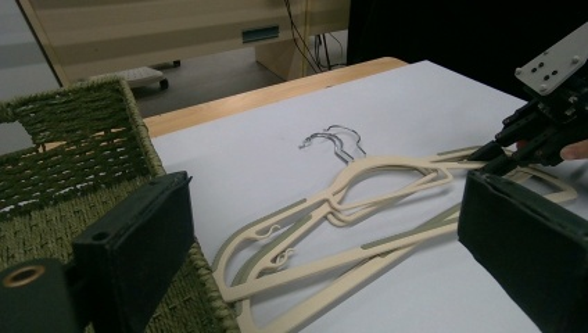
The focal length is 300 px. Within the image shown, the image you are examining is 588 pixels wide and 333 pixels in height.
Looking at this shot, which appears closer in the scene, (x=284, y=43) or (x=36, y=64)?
(x=36, y=64)

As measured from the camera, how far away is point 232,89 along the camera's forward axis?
6.097ft

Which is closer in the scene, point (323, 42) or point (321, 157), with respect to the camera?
point (321, 157)

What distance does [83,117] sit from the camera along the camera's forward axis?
293 millimetres

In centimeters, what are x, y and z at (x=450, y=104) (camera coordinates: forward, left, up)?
(52.1, -27.0, 10.8)

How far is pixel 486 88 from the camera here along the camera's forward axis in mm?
580

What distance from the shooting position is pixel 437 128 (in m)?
0.463

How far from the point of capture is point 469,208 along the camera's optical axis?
0.090m

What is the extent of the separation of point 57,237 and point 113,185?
76 millimetres

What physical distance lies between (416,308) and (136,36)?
4.650 feet

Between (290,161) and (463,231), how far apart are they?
0.303 m

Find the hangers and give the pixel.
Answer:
(361, 208)

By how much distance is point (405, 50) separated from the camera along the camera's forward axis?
132.0 cm

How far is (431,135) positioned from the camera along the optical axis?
1.466 ft

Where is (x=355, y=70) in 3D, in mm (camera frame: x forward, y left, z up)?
(672, -137, 216)

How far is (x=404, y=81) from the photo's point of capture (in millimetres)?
591

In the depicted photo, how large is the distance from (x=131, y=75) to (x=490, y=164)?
183.6cm
